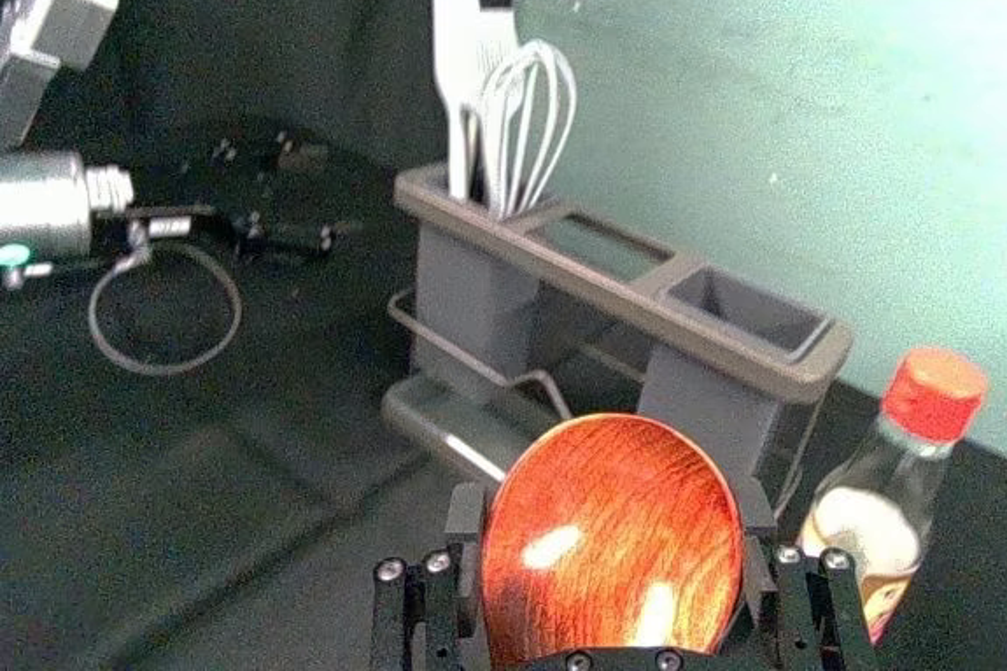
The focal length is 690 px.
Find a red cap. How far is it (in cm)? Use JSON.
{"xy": [936, 395], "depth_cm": 24.5}
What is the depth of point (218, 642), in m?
0.31
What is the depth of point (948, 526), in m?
0.42
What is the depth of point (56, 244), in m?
0.37
